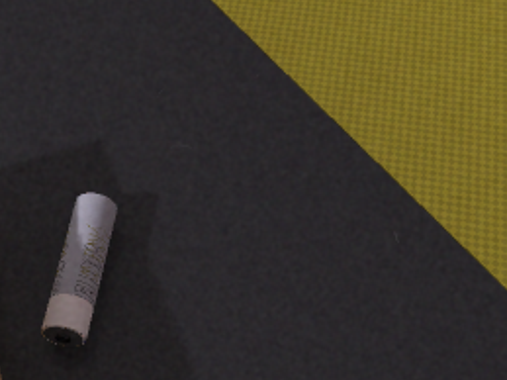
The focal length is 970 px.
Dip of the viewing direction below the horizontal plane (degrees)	54 deg
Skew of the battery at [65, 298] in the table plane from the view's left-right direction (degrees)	84 deg
